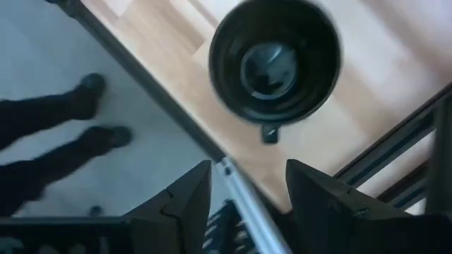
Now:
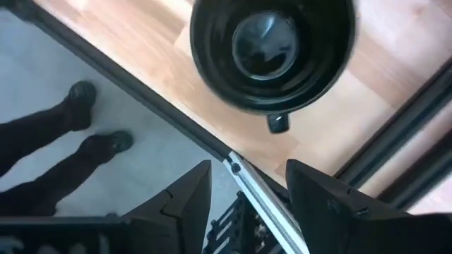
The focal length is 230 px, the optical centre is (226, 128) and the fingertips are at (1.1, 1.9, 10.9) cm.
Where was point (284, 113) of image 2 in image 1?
[277, 127]
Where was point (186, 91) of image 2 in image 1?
[195, 97]
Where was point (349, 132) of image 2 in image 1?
[331, 156]
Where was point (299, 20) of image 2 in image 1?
[299, 53]
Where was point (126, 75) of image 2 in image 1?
[144, 74]
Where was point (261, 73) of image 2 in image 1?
[262, 92]
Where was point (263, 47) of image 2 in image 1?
[267, 71]
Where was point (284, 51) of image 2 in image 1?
[284, 77]
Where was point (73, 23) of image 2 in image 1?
[111, 25]
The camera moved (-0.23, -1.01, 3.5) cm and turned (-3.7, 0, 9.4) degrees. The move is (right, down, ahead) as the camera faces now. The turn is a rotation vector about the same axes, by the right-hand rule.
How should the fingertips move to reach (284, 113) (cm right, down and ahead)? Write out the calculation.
In image 1: (277, 127)
Lens distortion: small
Without the rotation = (277, 127) rotated by (3.7, 0, -9.4) degrees = (275, 104)
Disparity in x = 275 − 284 = -9 px, too small to triangulate
Estimated depth ≈ 17.9 cm
Right of the camera = (x − centre x) × depth ÷ focal length = (284 − 226) × 17.9 ÷ 230 = 4.5 cm
Down from the camera = (y − centre y) × depth ÷ focal length = (113 − 128) × 17.9 ÷ 230 = -1.2 cm
From the fingertips = (right, down, depth) − fingertips = (4.5, -1.2, 17.9) − (1.1, 1.9, 10.9) = (3.4, -3.1, 7.0) cm
Would closing now pinch that exact spot? no
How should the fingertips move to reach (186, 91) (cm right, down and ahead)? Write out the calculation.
In image 1: (195, 97)
Lens distortion: small
Without the rotation = (195, 97) rotated by (3.7, 0, -9.4) degrees = (189, 87)
Disparity in y = 87 − 91 = -4 px, too small to triangulate
Estimated depth ≈ 25.7 cm
Right of the camera = (x − centre x) × depth ÷ focal length = (186 − 226) × 25.7 ÷ 230 = -4.5 cm
Down from the camera = (y − centre y) × depth ÷ focal length = (91 − 128) × 25.7 ÷ 230 = -4.1 cm
From the fingertips = (right, down, depth) − fingertips = (-4.5, -4.1, 25.7) − (1.1, 1.9, 10.9) = (-5.6, -6.0, 14.8) cm
Would closing now pinch that exact spot? no
